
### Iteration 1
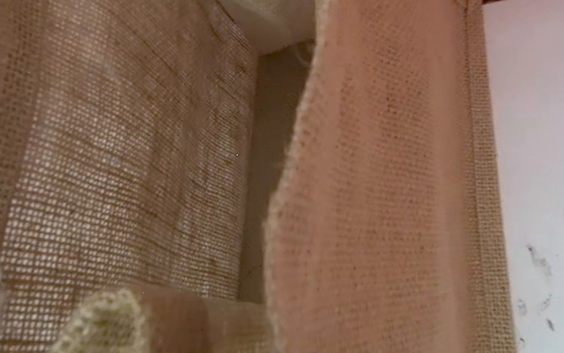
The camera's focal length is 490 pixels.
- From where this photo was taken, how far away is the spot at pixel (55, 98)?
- I'd estimate 196 millimetres.
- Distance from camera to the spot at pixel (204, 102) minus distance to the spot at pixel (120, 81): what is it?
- The spot at pixel (204, 102) is farther by 62 millimetres.
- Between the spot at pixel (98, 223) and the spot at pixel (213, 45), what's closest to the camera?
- the spot at pixel (98, 223)
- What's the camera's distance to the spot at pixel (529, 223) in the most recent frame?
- Somewhere near 288 millimetres.

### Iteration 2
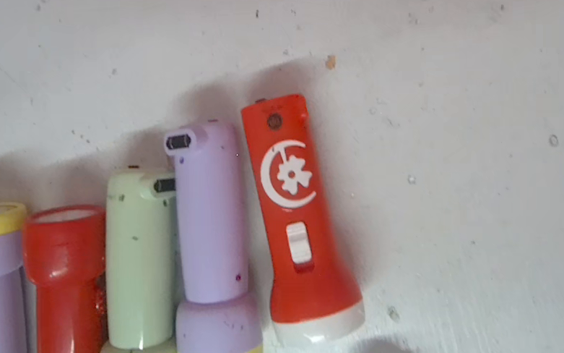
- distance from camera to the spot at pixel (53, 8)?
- Maybe 294 millimetres.
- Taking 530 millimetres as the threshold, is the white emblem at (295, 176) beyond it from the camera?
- No

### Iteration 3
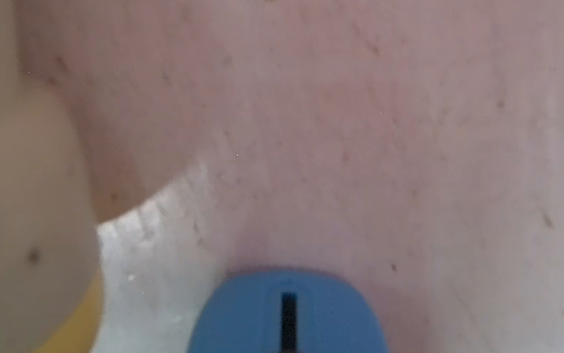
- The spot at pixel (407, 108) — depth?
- Close to 73 millimetres.
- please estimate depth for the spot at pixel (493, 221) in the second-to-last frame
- The depth is 273 millimetres.
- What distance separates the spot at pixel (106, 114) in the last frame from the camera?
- About 76 millimetres.
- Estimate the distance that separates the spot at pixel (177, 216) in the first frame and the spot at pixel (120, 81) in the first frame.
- Around 72 millimetres.
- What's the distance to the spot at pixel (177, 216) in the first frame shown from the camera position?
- 256 millimetres.
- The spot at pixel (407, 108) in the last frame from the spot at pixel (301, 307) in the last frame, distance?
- It comes to 35 millimetres.
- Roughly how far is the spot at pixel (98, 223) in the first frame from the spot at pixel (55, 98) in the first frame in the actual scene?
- Somewhere around 52 millimetres.
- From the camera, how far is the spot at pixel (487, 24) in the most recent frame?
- That's 66 millimetres.
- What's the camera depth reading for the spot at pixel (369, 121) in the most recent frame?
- Approximately 74 millimetres.
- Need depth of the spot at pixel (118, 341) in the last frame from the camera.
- Around 99 millimetres.
